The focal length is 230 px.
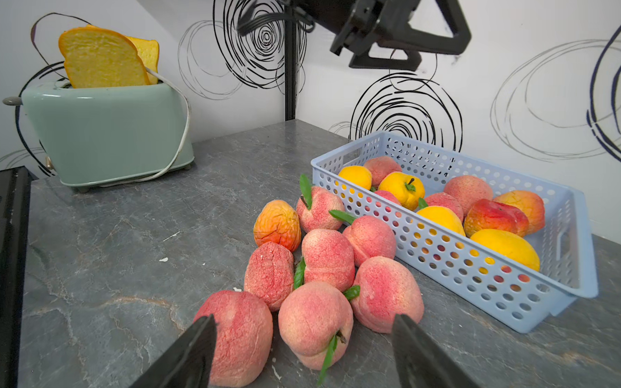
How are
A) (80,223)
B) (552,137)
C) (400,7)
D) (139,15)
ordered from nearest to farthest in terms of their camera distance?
(400,7)
(80,223)
(552,137)
(139,15)

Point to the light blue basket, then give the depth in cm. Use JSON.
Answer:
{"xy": [568, 274], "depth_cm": 25.4}

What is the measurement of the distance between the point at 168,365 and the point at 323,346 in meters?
0.15

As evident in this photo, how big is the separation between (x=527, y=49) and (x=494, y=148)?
6.95 inches

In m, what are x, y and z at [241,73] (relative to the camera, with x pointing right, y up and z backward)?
(-0.220, 0.360, -0.737)

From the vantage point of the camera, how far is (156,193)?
0.44 meters

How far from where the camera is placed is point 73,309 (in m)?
0.25

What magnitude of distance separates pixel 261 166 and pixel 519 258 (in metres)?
0.47

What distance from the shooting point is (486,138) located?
0.53 metres

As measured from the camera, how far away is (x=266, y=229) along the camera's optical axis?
30.3cm

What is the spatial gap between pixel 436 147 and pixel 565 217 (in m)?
0.21

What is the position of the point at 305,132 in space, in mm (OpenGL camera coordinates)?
(-17, 190, -763)

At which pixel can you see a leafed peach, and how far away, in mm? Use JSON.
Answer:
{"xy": [313, 321], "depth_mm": 195}

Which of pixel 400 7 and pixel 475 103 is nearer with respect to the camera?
pixel 400 7

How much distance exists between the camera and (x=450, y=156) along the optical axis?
1.532 feet

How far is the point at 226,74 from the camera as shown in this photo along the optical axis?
70.4 centimetres

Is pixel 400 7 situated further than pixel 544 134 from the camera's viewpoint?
No

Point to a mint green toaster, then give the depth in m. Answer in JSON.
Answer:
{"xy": [107, 130], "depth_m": 0.394}

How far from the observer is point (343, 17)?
0.686 ft

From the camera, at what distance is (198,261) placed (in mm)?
315
